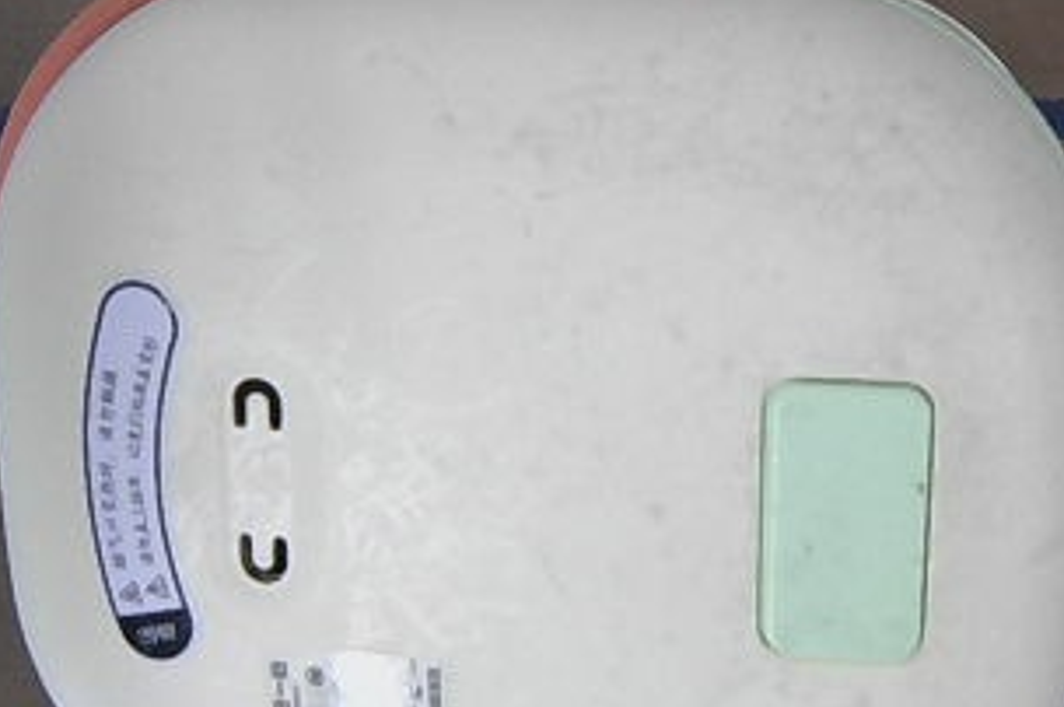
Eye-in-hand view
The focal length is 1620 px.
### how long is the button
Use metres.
0.045

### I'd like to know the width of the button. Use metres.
0.026

